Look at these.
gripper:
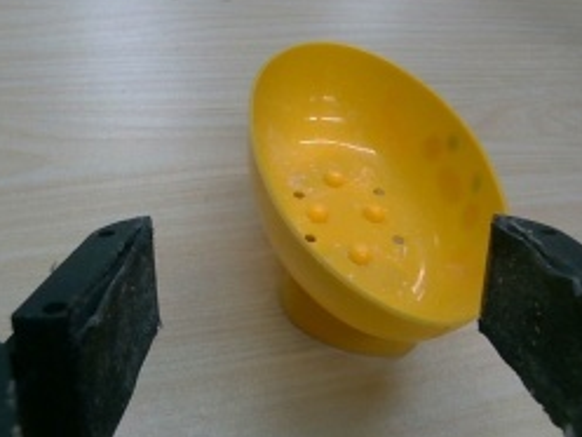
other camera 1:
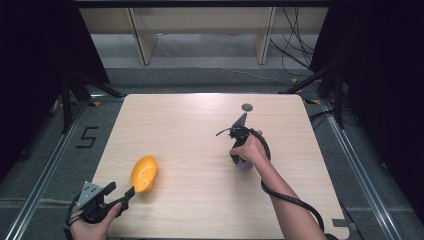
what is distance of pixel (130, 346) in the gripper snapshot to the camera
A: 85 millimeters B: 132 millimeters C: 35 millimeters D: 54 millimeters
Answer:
A
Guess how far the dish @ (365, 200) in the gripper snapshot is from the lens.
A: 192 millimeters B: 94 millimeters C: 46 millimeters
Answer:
A
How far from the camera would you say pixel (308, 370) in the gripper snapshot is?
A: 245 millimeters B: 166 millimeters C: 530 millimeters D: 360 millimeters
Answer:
B
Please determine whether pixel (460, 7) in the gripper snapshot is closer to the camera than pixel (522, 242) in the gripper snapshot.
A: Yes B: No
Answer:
B
